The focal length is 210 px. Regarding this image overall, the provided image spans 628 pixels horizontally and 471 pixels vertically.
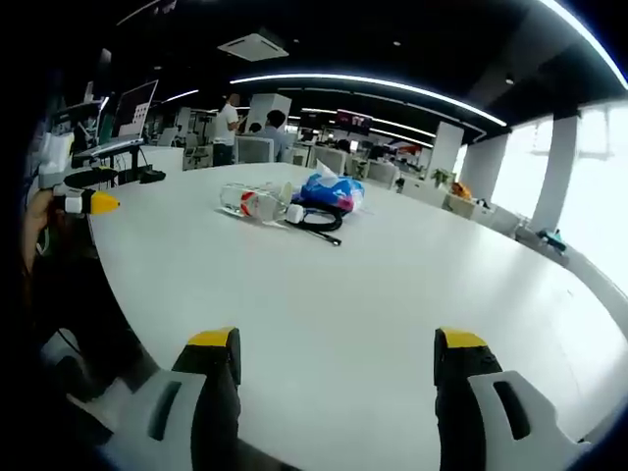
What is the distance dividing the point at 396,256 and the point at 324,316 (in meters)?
0.212

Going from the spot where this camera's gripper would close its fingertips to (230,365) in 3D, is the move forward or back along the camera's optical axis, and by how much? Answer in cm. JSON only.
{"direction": "back", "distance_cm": 5.8}

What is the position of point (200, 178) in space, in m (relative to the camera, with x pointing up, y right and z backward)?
(0.211, -0.455, -0.589)

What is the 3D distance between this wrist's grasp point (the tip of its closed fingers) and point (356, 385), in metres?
0.061

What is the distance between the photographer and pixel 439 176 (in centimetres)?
304.5

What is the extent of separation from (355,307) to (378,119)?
19.801ft

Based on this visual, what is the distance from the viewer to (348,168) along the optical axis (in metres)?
2.848

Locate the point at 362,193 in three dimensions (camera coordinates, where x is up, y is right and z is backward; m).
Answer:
(0.111, 0.072, -0.495)

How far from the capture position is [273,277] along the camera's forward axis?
0.782ft

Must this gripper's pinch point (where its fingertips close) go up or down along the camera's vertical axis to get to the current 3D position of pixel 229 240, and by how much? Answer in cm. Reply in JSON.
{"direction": "up", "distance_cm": 5.3}

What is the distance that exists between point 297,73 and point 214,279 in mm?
5148

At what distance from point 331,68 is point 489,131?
4.198 m

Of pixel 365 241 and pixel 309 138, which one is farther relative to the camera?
pixel 309 138

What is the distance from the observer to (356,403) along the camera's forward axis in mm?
119

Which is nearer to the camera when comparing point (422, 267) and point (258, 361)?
point (258, 361)

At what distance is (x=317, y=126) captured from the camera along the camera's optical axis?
11.552 feet

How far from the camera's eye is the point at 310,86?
4.558 metres

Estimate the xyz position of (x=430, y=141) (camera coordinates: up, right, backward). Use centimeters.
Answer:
(277.1, 275.5, -497.9)

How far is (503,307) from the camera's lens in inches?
10.53

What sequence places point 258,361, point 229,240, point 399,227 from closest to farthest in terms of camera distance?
point 258,361, point 229,240, point 399,227

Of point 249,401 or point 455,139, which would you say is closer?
point 249,401

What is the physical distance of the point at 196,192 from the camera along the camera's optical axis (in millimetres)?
447

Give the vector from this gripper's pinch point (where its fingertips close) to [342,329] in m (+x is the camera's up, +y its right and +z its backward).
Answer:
(-0.032, -0.002, -0.062)

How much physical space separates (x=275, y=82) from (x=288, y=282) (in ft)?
20.420

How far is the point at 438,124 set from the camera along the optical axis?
4.684 metres

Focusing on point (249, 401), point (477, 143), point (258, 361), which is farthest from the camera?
point (477, 143)

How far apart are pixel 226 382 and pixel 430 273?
1.138 ft
